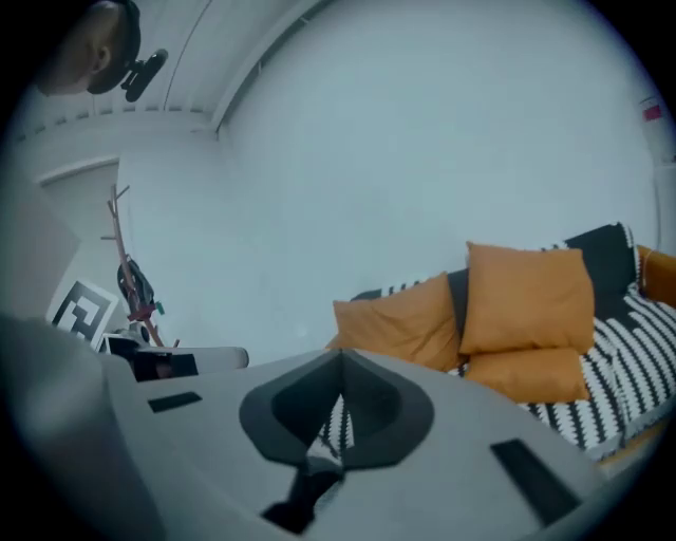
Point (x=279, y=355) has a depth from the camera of 1.235 metres.
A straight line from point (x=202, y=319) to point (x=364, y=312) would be 1.103 metres long.
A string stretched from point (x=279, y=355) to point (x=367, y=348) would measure 1.013 metres.
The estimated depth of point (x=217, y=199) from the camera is 1.103 metres.
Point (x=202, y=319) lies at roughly 0.874 metres from the camera.
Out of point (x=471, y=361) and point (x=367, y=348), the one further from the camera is point (x=367, y=348).
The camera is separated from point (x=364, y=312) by 0.638 metres.
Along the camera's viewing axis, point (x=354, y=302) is 0.698 metres out.
